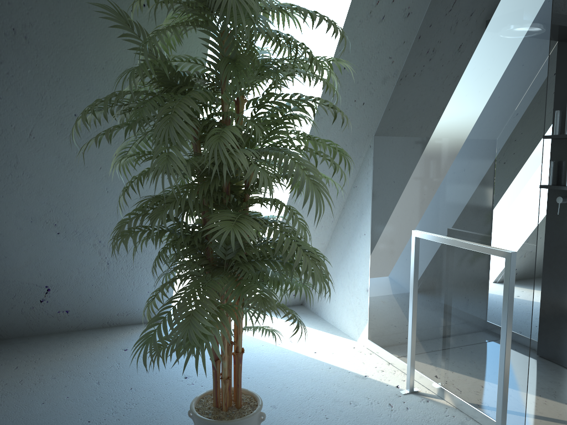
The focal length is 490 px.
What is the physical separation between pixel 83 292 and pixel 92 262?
291mm

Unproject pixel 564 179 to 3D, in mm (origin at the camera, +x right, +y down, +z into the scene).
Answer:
(1650, -197, 2883)

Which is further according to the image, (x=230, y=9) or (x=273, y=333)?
(x=273, y=333)

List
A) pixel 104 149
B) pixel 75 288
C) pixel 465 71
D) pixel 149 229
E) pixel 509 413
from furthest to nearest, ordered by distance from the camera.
1. pixel 75 288
2. pixel 104 149
3. pixel 465 71
4. pixel 509 413
5. pixel 149 229

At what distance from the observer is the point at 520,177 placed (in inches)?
79.9

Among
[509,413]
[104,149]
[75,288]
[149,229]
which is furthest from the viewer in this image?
[75,288]

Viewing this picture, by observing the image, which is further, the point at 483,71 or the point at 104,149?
the point at 104,149

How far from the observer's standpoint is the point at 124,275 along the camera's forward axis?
322 cm

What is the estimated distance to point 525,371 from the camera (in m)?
2.04

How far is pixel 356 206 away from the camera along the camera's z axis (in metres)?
3.26

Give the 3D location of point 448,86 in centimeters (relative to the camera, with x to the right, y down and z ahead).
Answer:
(81, -62, 241)

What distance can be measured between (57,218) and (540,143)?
7.99 ft

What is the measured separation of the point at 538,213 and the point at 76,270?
258cm

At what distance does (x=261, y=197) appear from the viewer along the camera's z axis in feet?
5.72

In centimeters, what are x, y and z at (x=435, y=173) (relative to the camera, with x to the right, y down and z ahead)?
(78, -20, 252)

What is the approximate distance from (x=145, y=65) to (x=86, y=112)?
0.27m

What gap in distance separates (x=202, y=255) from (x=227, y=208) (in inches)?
7.8

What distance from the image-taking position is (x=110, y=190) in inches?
107

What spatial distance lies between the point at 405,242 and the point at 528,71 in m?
1.12

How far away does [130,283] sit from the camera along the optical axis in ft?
10.8

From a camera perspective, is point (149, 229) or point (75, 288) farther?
point (75, 288)

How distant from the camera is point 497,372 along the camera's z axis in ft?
7.16

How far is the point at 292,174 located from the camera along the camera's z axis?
1.64m
